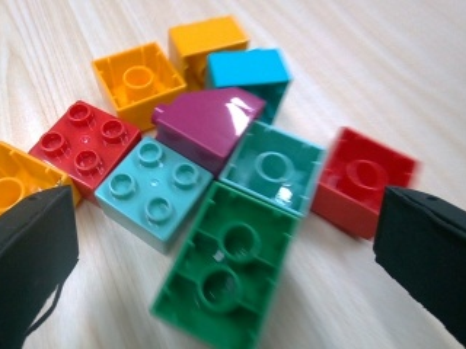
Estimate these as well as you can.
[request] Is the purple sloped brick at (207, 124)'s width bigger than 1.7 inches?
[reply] No
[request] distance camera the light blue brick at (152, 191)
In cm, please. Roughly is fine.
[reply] Approximately 11 centimeters.
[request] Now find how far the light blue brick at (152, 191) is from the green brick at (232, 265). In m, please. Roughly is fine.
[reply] Straight line: 0.04 meters.
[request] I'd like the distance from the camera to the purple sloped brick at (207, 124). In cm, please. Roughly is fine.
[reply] The depth is 12 centimeters.
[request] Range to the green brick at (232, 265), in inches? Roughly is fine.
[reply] Approximately 4 inches.
